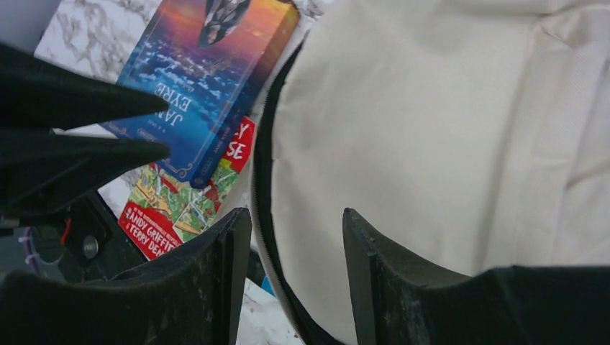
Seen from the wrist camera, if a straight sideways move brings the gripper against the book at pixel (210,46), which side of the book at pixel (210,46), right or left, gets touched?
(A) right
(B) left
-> A
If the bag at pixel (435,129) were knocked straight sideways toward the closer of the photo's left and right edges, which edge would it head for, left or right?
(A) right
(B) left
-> A
